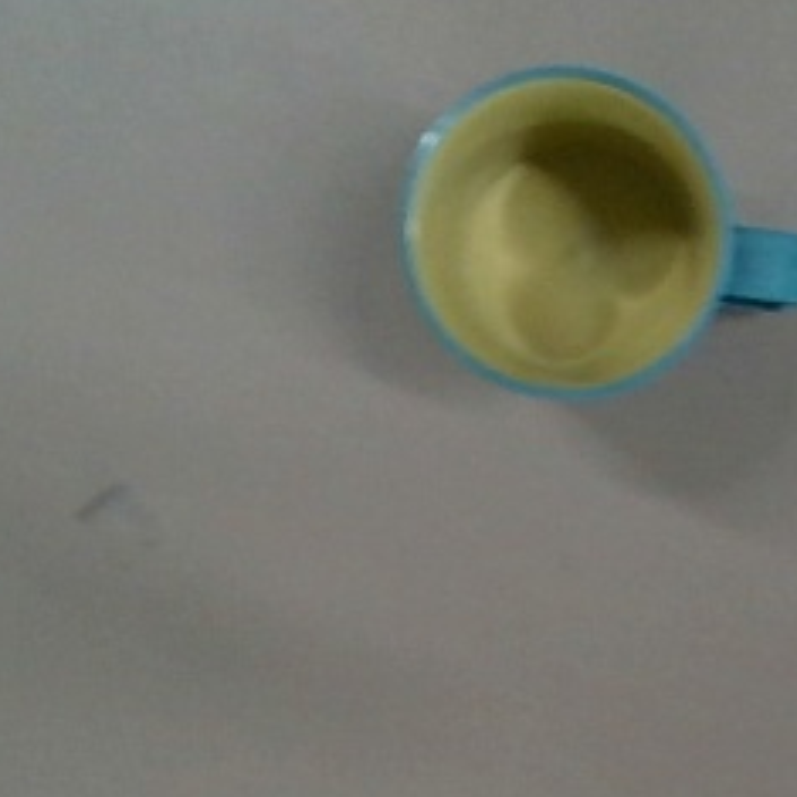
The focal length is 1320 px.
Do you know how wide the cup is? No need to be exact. 8 centimeters
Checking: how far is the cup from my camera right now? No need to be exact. 36 centimeters
